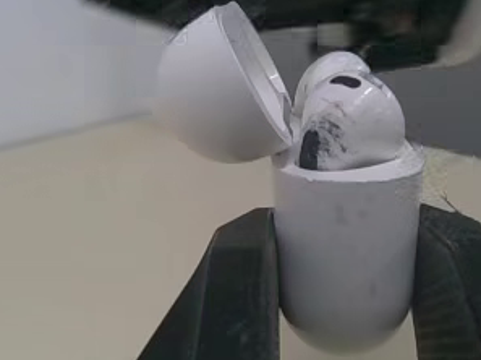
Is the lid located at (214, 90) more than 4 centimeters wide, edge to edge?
no

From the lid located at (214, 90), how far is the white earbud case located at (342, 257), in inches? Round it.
1 inch

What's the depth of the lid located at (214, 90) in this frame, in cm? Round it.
8 centimeters

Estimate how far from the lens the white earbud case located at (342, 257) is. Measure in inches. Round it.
3 inches

